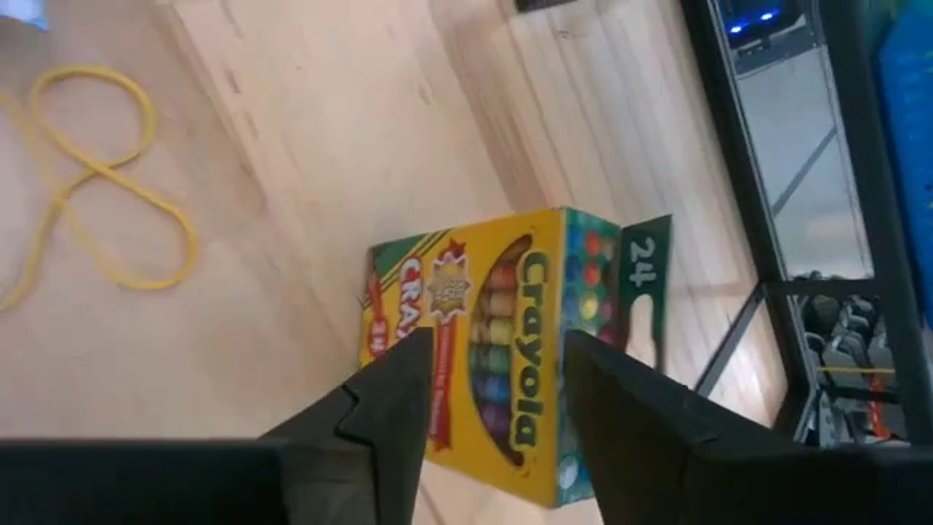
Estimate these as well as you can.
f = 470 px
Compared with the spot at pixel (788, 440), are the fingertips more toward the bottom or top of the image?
The fingertips are closer to the top edge than the spot at pixel (788, 440).

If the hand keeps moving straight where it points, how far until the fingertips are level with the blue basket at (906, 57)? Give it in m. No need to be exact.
About 0.08 meters.

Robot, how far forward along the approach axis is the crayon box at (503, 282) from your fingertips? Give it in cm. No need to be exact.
Approximately 2 centimeters.

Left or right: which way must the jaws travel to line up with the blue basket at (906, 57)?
Confirmed: right.

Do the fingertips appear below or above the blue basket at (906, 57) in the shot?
The fingertips appear below the blue basket at (906, 57) in the shot.

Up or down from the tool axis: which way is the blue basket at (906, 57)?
Move the gripper up.

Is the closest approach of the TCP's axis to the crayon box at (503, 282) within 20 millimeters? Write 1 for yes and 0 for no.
1

